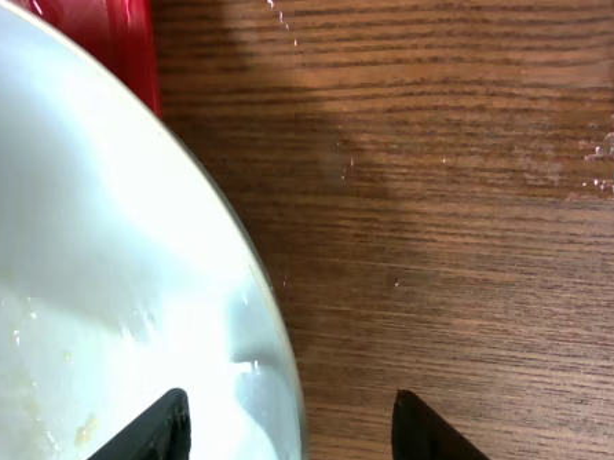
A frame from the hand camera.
### How deep is the red tray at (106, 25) relative to the fingertips, in the gripper's pointing direction (centimetres)? A rough figure will do. Leave out the unit.
4

### In this image, how far are the gripper's fingertips from the glossy round plate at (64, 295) (centimetres)? A rough figure will do. Leave out the unit.
7

### From the camera's perspective on the wrist, up or down to point at the red tray?
up

### Is the red tray left or right of the robot hand?
left

